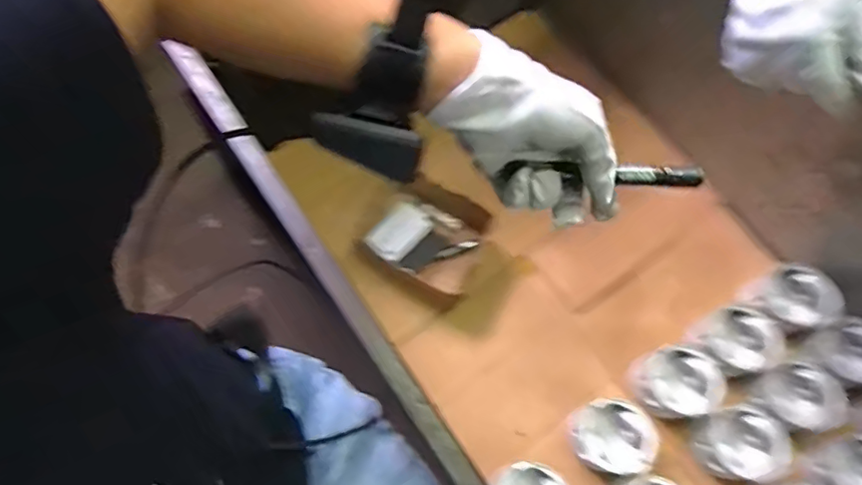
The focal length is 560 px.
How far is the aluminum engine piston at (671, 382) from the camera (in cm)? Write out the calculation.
Edge pixels: (628, 382), (726, 382)
Actual size ≈ 15.7 cm
Apparent size = 726 − 628 = 98 px
Distance from the camera = focal length × actual size / apparent size = 560 × 15.7 / 98 = 89.7 cm
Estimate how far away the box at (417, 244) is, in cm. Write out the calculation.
Edge pixels: (365, 232), (461, 298)
Actual size ≈ 19.9 cm
Apparent size = √((461 − 365)² + (298 − 232)²) = 116 px
Distance from the camera = focal length × actual size / apparent size = 560 × 19.9 / 116 = 96.1 cm
